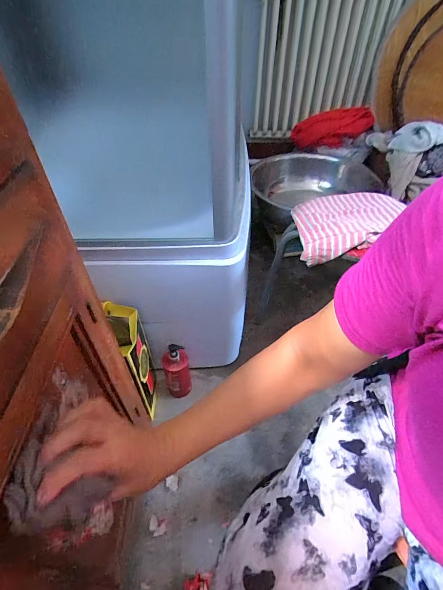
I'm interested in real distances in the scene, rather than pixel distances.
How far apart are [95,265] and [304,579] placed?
648 mm

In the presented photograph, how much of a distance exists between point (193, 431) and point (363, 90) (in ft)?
5.26

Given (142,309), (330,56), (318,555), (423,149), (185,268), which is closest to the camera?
(318,555)

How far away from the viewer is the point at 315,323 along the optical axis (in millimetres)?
416

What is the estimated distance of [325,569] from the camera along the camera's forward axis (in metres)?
0.33

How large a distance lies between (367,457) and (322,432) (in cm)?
6.6

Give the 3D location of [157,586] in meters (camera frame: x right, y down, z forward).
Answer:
(-0.129, 0.591, 0.660)

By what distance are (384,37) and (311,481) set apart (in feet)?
5.37

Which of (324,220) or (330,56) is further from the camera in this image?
(330,56)

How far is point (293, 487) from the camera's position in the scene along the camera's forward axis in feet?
1.30

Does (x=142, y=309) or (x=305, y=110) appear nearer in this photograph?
(x=142, y=309)

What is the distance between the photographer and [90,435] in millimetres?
318

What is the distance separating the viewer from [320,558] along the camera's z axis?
1.092 ft

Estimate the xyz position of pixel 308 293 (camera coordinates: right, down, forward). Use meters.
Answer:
(0.309, -0.006, 1.163)

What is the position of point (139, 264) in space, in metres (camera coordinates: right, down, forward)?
(-0.185, -0.068, 0.731)

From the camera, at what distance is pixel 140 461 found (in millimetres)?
341

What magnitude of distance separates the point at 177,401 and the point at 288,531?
629 mm

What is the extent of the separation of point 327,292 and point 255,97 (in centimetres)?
100.1

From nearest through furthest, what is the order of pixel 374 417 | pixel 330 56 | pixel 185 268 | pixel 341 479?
pixel 341 479 < pixel 374 417 < pixel 185 268 < pixel 330 56

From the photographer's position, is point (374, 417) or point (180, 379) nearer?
point (374, 417)

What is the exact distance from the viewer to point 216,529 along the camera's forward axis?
28.75 inches

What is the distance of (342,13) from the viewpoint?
4.080 ft

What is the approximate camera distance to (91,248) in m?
0.71
